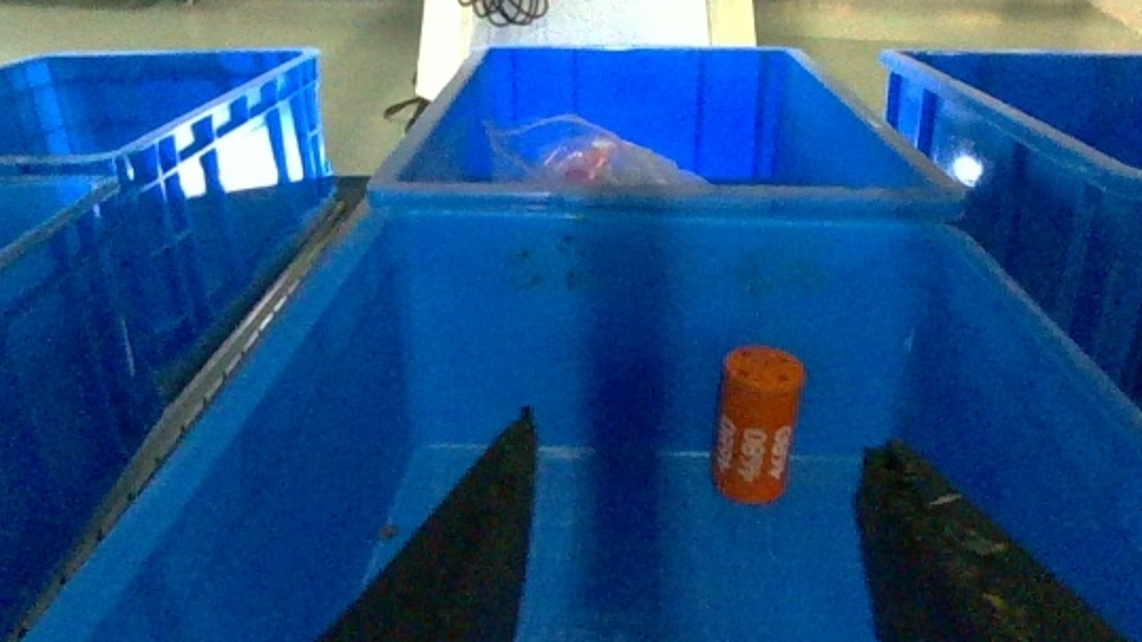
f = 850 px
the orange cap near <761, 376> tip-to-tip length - 8.9 cm
